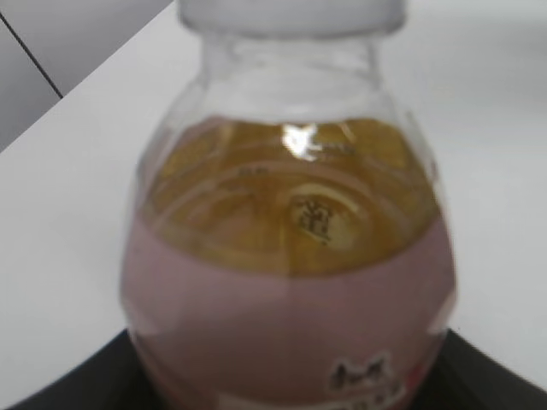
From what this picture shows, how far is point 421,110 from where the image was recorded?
0.323 m

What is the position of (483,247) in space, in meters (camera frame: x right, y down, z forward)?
(0.117, 0.031, 0.237)

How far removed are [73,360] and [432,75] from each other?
0.327m

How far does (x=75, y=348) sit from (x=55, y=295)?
0.045 m

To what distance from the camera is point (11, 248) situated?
0.992ft

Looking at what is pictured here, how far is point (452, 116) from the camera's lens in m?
0.311

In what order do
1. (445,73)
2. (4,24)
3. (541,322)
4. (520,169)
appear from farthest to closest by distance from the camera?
(4,24), (445,73), (520,169), (541,322)

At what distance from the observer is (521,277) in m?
0.221

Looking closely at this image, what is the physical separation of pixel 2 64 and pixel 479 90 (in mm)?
478

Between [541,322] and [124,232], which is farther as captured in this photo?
[124,232]

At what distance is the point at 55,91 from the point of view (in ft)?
1.716

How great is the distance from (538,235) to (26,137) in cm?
41.3

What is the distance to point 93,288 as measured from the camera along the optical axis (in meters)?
0.264

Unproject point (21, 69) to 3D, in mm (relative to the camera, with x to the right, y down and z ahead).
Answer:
(-286, -138, 482)

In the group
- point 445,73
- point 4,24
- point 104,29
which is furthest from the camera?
point 104,29

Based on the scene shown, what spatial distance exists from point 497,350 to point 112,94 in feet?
1.239

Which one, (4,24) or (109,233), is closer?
(109,233)

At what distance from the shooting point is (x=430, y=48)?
373mm

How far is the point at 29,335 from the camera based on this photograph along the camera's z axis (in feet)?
0.827

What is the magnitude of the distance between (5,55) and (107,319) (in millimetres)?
368

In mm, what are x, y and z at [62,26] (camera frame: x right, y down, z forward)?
(-254, -198, 511)

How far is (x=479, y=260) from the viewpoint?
0.232m

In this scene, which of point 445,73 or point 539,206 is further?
point 445,73
